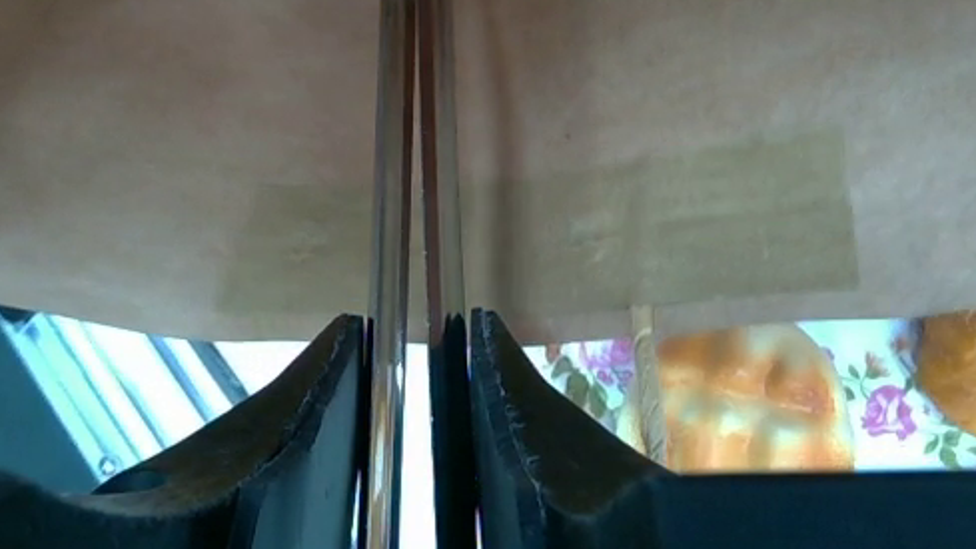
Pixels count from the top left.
> How far off are the gripper fingertips from the floral tray near <593, 372>?
The fingertips are 16.5 cm from the floral tray near <593, 372>.
